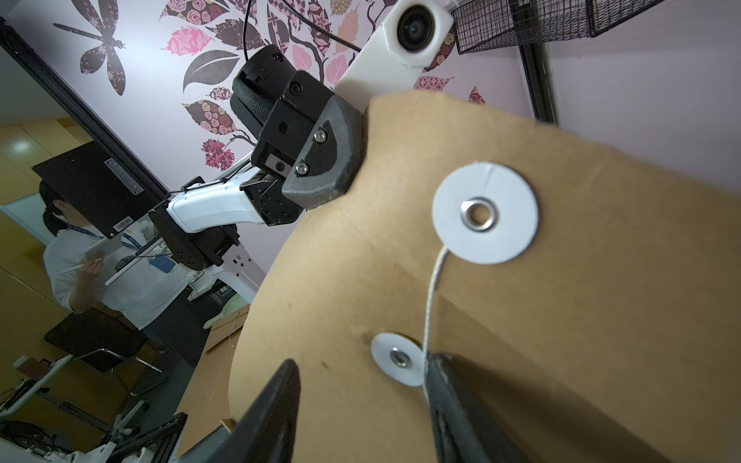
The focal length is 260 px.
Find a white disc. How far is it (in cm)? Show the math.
Location: (487, 184)
Edge pixels: (485, 163), (485, 263)
Size in the image = 263 - 163 = 100 px
True size: about 2.6 cm
Distance = focal length * true size / size in the image = 260 * 2.6 / 100 = 6.8 cm
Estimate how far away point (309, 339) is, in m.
0.116
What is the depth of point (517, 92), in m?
0.696
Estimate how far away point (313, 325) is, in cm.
11.5
